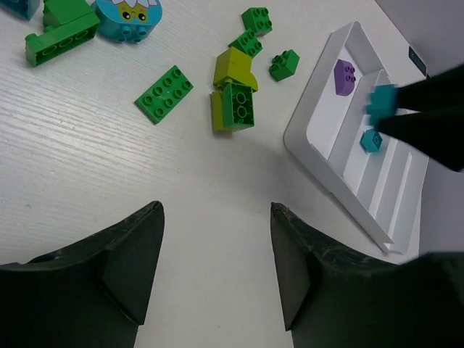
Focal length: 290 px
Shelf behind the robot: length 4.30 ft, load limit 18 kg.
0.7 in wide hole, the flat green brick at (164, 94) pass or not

No.

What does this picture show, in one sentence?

It shows colourful toy bricks on a light table beside a white divided tray, seen from above a pair of black gripper fingers.

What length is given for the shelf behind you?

The shelf behind me is listed as 4.30 ft long.

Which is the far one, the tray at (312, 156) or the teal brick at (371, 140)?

teal brick

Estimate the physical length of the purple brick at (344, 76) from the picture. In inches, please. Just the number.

2.3

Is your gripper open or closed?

It's open.

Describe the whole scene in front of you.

Toy building bricks in green, yellow and blue are scattered on a pale wood-grain table, and a white tray with compartments at the right holds a purple brick and a teal one. A blurry dark shape, perhaps a gloved hand or another gripper, is over the tray with a teal piece by it. My two black gripper fingers are at the bottom of the view.

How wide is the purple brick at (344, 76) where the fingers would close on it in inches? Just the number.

1.4

